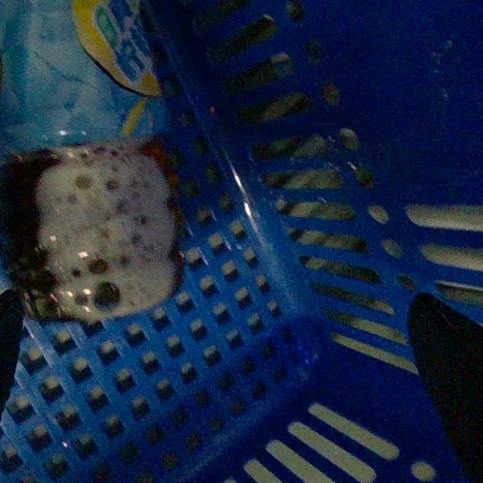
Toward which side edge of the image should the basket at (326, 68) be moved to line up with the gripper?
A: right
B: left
B

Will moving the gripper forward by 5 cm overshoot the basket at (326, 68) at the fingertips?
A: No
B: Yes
A

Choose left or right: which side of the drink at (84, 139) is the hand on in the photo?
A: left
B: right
B

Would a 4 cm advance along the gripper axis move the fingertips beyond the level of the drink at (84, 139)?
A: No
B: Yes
A

